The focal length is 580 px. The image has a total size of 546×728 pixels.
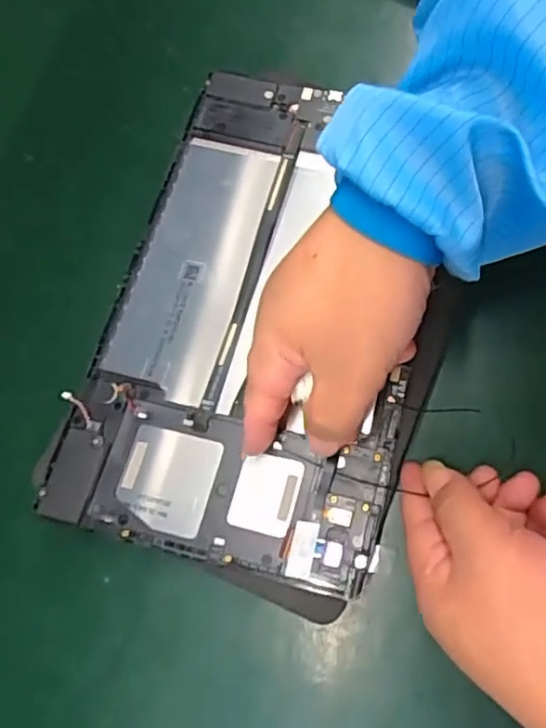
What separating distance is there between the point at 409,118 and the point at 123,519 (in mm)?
213

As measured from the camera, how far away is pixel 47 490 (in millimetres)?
299

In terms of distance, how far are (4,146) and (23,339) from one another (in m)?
0.120

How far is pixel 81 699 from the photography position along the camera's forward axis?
31.0cm

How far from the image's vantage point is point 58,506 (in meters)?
0.295

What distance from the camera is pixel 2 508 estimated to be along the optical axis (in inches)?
12.99

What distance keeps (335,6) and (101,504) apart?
1.027 feet

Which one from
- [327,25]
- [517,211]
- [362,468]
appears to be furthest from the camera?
[327,25]

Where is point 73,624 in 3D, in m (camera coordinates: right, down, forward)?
(-0.082, 0.113, 0.315)

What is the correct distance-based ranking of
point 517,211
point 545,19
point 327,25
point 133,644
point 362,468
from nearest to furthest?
point 545,19 < point 517,211 < point 362,468 < point 133,644 < point 327,25

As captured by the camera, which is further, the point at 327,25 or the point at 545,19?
the point at 327,25

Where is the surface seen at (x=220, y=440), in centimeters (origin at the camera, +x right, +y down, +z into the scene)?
(-1.8, 3.1, 28.7)

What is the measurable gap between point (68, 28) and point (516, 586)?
0.402 m

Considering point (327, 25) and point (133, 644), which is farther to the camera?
point (327, 25)

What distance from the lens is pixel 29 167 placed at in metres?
0.369

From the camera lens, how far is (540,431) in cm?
27.6

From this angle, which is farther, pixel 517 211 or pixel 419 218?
pixel 517 211

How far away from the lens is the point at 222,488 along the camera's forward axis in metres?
0.285

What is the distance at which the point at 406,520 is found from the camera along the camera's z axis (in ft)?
0.875

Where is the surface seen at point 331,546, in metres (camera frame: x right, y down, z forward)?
(0.031, 0.076, 0.268)

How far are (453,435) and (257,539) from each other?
4.10 inches

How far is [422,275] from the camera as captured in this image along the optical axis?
20.9cm

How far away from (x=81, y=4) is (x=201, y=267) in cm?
22.0
